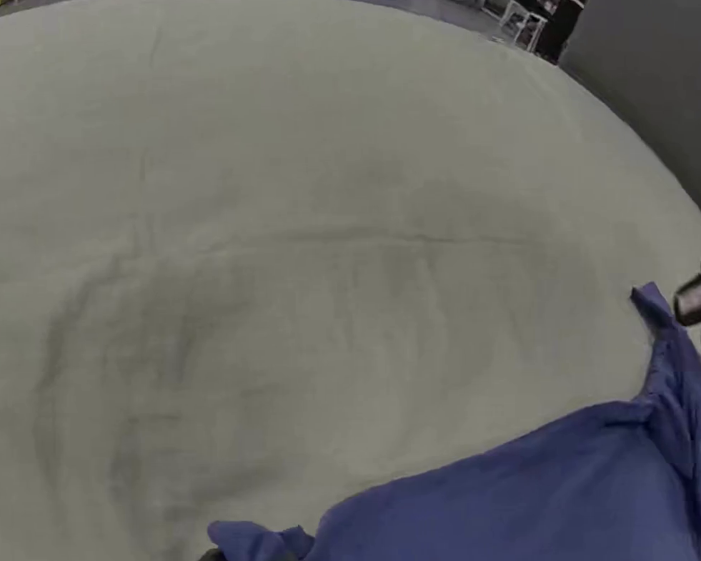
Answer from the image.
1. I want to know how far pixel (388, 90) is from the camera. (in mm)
~507 mm.
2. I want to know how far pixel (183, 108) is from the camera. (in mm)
~368 mm.
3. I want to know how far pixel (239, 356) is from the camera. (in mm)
~211 mm.
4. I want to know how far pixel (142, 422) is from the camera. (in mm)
~172 mm.
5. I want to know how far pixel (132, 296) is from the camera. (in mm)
~217 mm.
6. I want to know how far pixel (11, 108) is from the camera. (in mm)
~330 mm.
